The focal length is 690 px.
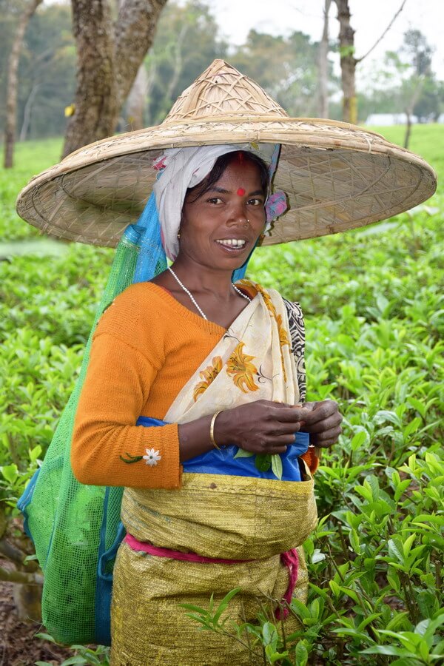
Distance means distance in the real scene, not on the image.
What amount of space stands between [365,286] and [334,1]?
5015 millimetres

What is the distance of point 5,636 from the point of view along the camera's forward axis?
2.58 metres

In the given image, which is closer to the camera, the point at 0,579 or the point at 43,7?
the point at 0,579

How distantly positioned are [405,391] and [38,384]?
1796 mm

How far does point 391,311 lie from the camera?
417 centimetres

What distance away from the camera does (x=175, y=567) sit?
1.62 metres

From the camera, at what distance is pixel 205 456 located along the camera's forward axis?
155 centimetres

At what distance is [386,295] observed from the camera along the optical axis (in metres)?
4.32

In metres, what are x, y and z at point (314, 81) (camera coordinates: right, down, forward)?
(5.65, -15.33, 41.75)

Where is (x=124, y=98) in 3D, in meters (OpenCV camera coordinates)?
(-0.92, -2.21, 6.48)

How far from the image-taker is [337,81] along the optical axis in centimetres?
5009

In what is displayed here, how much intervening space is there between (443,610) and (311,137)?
3.36 ft

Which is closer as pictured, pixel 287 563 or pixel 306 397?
pixel 287 563

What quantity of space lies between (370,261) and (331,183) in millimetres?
3354

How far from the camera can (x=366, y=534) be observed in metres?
2.05

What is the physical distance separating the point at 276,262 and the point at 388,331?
95.3 inches

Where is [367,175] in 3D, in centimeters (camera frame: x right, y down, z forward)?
(43, -47, 202)

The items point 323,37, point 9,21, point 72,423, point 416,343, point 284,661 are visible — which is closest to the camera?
point 284,661

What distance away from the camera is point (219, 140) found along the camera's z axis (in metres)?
1.46

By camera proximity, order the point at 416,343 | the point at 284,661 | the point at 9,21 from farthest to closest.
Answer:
the point at 9,21 → the point at 416,343 → the point at 284,661

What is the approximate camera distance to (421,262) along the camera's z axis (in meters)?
4.89

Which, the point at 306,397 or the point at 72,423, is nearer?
the point at 72,423

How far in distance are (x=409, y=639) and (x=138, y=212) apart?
59.3 inches
